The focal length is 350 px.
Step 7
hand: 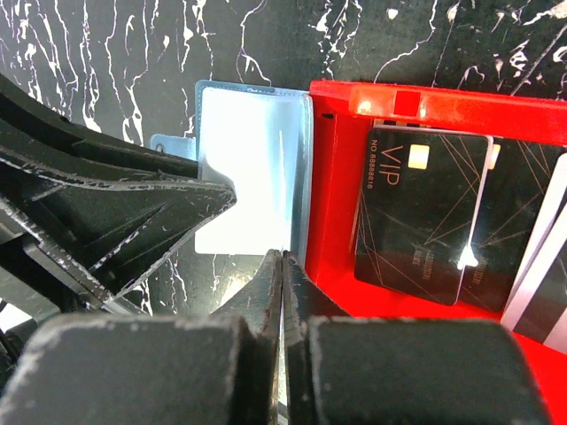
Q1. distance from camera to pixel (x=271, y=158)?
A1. Approximately 175mm.

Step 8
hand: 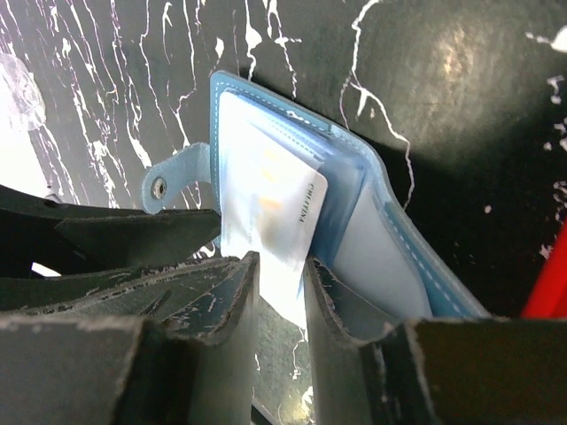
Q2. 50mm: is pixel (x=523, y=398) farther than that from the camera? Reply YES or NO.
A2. NO

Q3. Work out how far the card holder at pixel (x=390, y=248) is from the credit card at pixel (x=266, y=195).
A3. About 55mm, straight-line.

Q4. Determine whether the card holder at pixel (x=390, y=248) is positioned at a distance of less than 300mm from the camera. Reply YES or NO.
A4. YES

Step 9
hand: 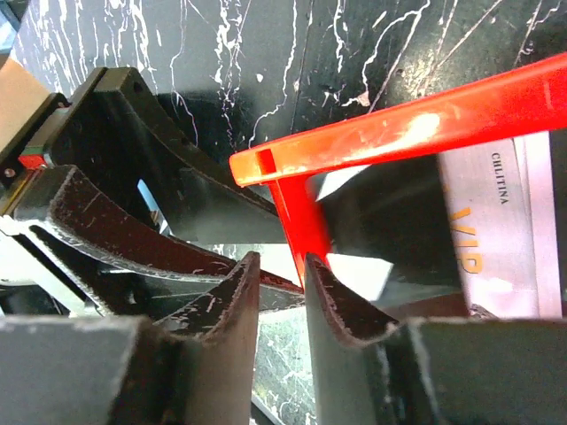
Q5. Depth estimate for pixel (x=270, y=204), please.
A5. Roughly 186mm from the viewpoint.

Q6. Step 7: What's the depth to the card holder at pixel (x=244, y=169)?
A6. 184mm, roughly.

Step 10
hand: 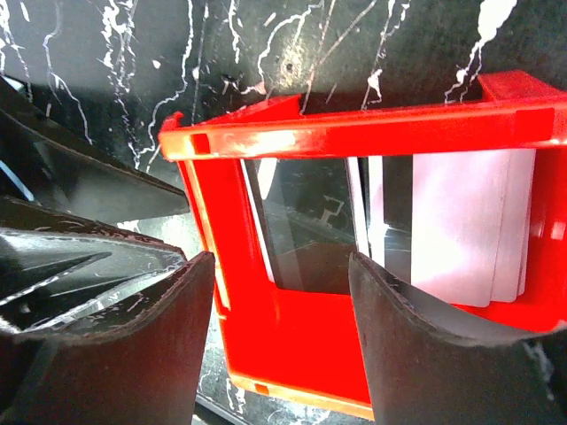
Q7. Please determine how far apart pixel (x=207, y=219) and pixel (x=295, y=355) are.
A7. ~83mm

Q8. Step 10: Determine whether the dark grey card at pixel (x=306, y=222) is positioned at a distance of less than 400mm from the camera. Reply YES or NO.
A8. YES

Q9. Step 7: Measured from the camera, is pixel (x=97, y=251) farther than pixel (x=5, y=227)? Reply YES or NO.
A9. YES

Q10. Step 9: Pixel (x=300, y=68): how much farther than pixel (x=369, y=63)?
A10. It's 24mm farther away.

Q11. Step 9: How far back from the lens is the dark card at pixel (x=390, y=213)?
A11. 161mm.

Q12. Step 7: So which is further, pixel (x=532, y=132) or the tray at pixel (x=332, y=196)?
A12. The more distant is the tray at pixel (x=332, y=196).

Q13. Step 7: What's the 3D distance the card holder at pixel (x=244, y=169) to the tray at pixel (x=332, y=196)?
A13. It's about 53mm.

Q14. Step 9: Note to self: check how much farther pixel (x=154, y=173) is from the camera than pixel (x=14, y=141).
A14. Close to 51mm.

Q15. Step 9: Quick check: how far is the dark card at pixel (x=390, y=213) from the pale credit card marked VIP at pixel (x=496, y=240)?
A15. They're about 44mm apart.

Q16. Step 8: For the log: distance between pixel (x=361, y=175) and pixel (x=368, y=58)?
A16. Just about 35mm.

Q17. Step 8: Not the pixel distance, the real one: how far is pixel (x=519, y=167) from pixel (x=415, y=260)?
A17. 36mm

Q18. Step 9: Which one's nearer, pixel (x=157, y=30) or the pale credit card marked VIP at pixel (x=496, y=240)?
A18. The pale credit card marked VIP at pixel (x=496, y=240), it seems.

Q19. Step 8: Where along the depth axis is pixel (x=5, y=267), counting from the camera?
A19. Its depth is about 151mm.

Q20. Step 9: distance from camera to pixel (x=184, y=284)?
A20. Its depth is about 145mm.

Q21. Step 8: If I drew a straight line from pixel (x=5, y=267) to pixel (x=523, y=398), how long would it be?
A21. It's about 188mm.

